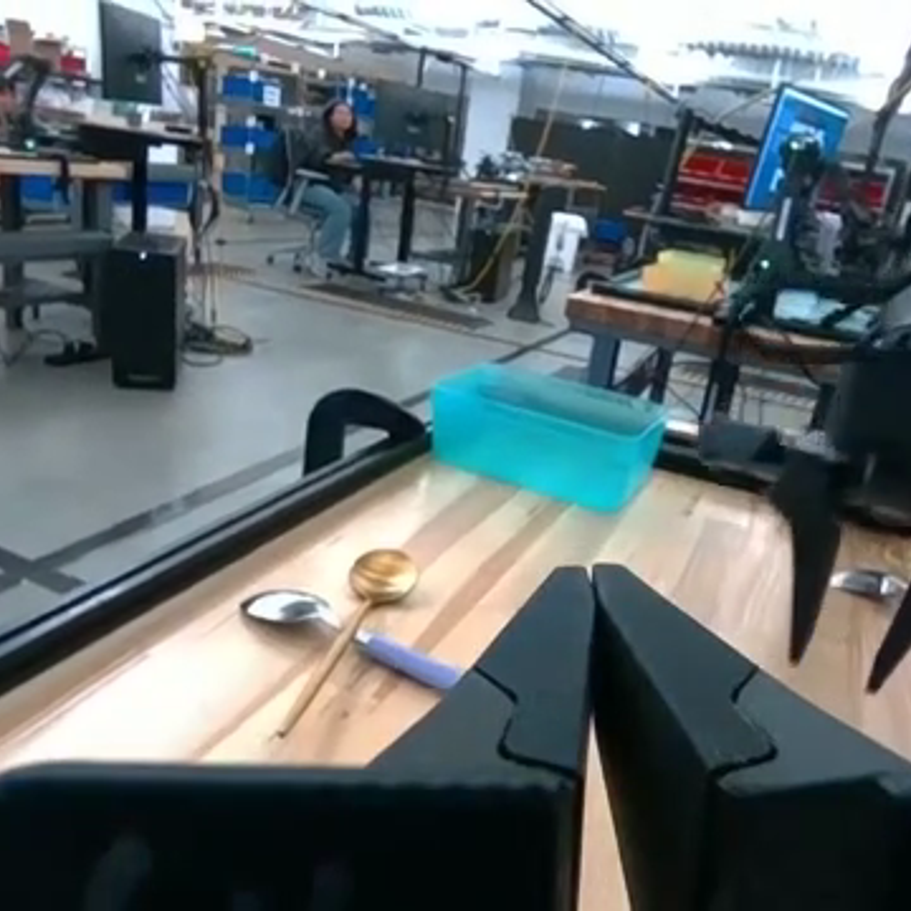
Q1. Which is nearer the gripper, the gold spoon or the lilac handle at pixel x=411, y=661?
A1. the lilac handle

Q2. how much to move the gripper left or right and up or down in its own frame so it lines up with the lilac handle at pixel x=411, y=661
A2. left 66 mm / down 178 mm

